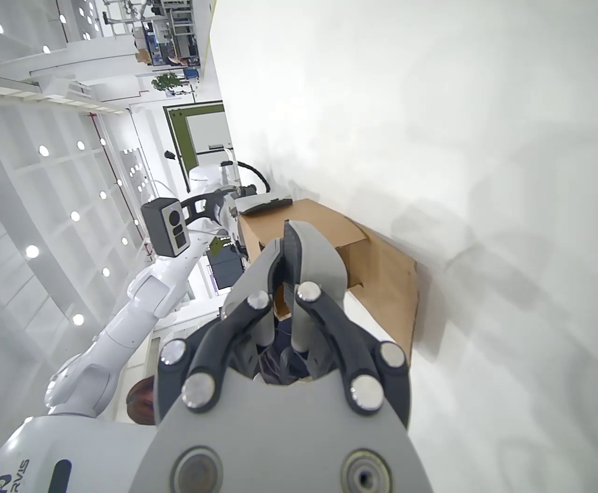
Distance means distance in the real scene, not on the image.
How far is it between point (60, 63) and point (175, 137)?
573.1 cm

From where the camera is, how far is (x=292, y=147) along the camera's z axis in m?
0.262

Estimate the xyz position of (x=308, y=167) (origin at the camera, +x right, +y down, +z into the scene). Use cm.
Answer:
(1.9, -6.9, 23.7)

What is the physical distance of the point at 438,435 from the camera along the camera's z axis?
14.9cm

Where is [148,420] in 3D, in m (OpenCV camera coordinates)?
(-0.525, 0.699, 0.761)

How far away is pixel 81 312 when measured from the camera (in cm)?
443.3

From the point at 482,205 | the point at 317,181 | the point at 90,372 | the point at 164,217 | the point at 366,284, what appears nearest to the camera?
the point at 482,205

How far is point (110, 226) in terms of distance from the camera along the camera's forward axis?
230.95 inches

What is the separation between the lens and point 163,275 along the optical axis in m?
0.496

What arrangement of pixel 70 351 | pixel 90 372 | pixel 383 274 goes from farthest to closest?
pixel 70 351
pixel 90 372
pixel 383 274

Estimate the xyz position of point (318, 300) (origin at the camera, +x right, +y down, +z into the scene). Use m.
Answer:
(0.010, 0.025, 0.080)

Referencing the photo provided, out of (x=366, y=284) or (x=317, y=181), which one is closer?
(x=366, y=284)

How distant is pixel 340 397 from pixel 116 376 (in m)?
0.687

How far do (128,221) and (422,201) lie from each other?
8187 millimetres

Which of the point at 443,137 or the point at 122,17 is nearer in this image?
the point at 443,137

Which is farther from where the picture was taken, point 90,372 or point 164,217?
point 90,372

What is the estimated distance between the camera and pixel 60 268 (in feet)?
13.401

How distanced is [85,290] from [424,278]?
636.1 cm

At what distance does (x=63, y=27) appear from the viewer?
3.470 m

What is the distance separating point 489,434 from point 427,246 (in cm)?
11.2

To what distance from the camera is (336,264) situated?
0.093 meters

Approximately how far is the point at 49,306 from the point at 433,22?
592.8cm

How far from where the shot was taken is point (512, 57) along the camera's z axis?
0.063 metres
